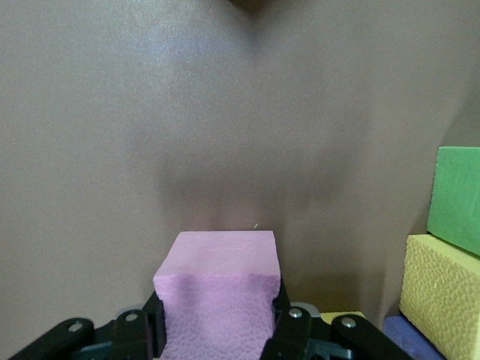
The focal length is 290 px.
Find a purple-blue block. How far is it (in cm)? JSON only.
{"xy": [399, 329], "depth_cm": 19.8}
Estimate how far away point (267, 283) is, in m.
0.122
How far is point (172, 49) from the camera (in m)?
0.164
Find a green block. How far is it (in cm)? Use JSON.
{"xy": [454, 215], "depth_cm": 17.8}
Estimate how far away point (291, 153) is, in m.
0.182
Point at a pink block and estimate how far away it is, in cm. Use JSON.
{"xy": [217, 279], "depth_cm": 12.2}
